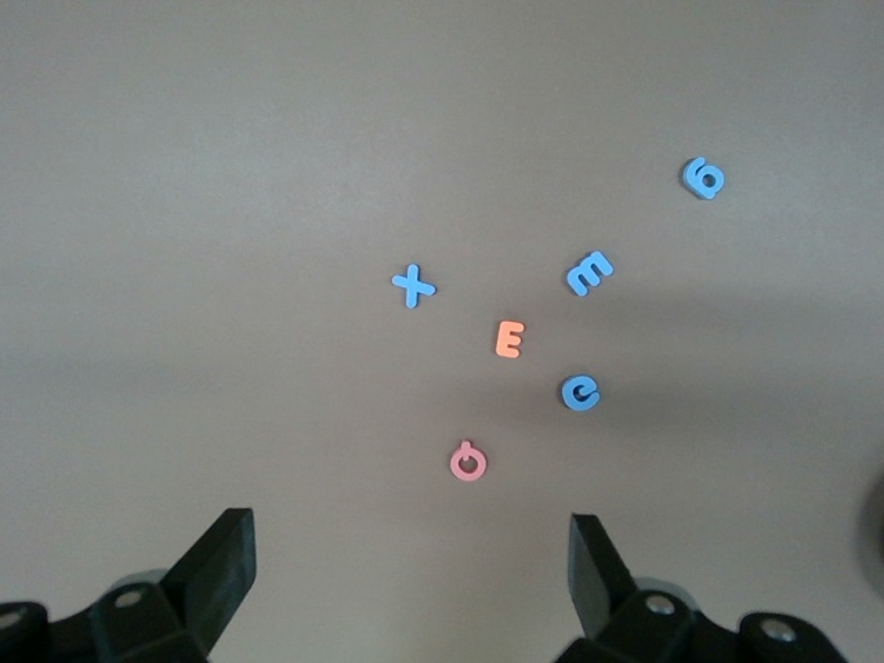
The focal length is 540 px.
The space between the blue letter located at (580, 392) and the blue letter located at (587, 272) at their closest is 70 mm.
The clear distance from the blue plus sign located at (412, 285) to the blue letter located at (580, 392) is 142 mm.
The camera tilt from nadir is 11 degrees.
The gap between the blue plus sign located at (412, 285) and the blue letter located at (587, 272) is 115 mm.
